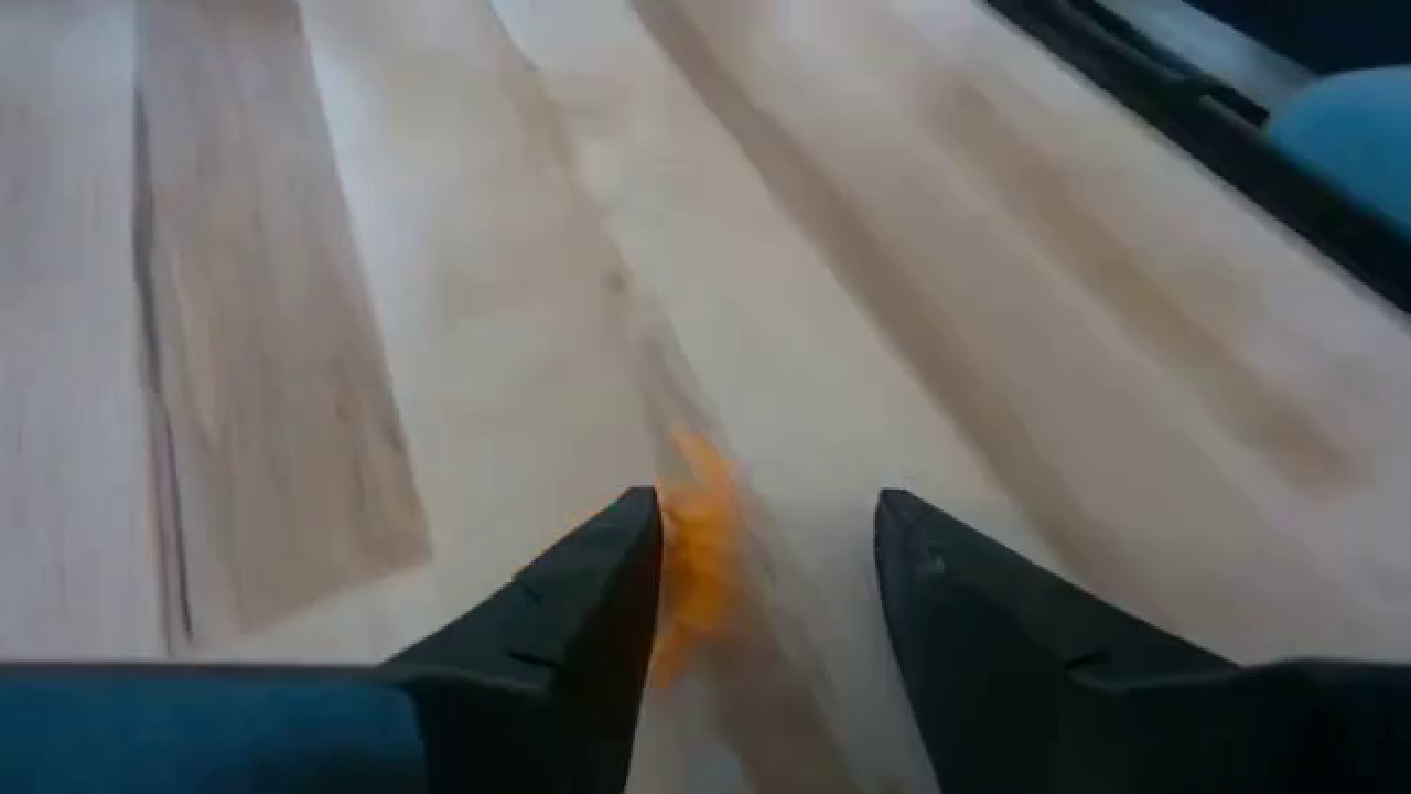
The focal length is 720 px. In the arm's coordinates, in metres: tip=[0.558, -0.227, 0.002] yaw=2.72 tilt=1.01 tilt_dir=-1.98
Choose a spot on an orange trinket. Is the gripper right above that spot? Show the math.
Orange trinket: at (695, 550)
Where the gripper would land: (775, 539)
Gap right in the picture ≈ -0.012 m
Gap up in the picture ≈ -0.002 m
Picture right, in the arm's axes = (cos(yaw), sin(yaw)) = (cos(2.72), sin(2.72)) = (-0.912, 0.409)
Picture up, in the arm's axes = (-sin(yaw), cos(yaw)) = (-0.409, -0.912)
Move = gap right · picture right + gap up · picture up = -0.012 · (-0.912, 0.409) + (-0.002) · (-0.409, -0.912) = (0.012, -0.003) m
Target = tip + move = (0.558, -0.227) + (0.012, -0.003) = (0.570, -0.230) m
Length of the move = √(0.012² + (-0.003)²) = 0.012 m
Lined up (within 0.02 m)? 0.012 < 0.02, so yes
